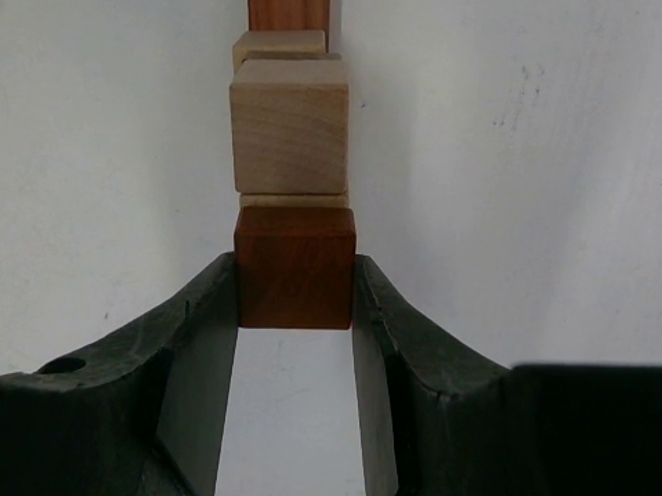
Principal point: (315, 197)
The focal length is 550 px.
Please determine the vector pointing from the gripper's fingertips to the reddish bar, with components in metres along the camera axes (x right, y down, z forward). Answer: (-0.004, -0.088, 0.047)
